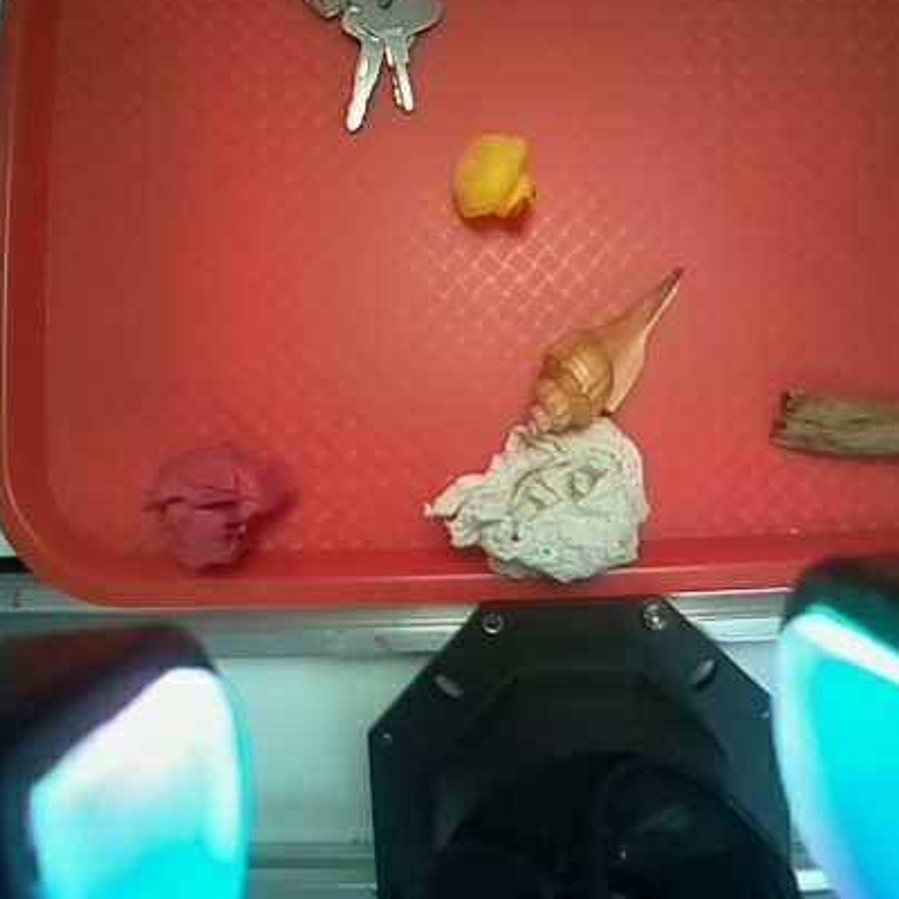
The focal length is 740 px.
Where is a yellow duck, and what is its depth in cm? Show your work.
Location: (492, 175)
Edge pixels: (494, 133), (494, 216)
Apparent size = 216 − 133 = 83 px
Real size ≈ 3.0 cm
Distance = focal length × real size / apparent size = 740 × 3.0 / 83 = 26.7 cm
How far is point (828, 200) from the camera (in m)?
0.290
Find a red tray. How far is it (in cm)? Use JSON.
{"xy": [39, 308], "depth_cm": 27.6}
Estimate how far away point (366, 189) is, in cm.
28.5
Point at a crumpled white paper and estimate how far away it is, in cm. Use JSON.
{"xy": [548, 498], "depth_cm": 24.6}
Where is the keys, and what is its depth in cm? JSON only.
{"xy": [373, 14], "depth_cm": 28.6}
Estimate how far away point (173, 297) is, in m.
0.281
